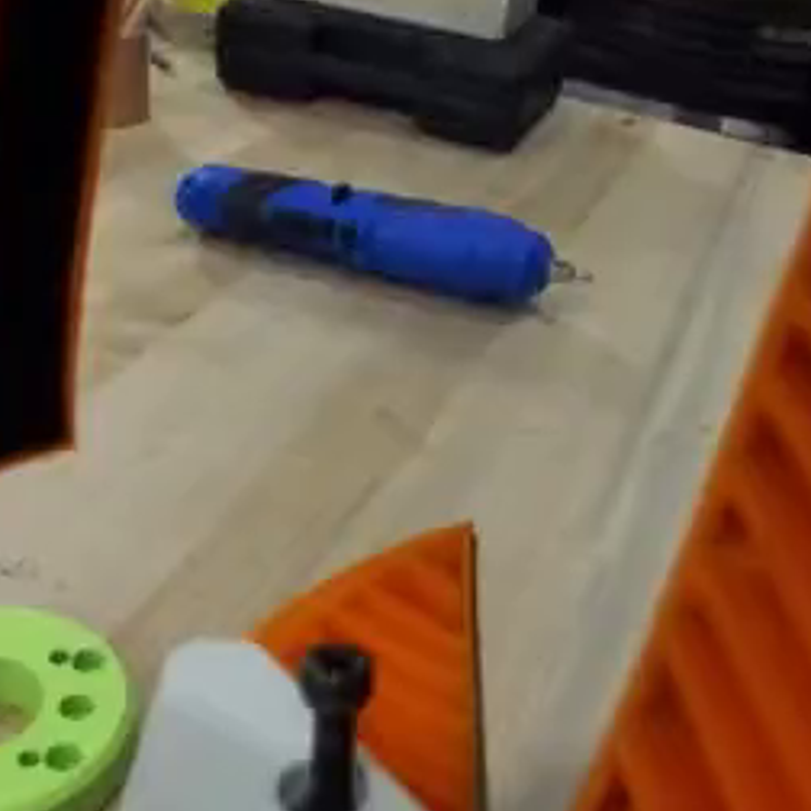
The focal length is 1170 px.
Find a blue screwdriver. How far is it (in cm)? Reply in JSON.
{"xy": [358, 233], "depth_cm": 62.1}
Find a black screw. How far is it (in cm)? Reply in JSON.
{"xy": [326, 728], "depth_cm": 15.8}
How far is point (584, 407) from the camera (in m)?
0.562
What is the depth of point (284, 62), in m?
0.857
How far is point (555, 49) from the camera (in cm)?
89.2
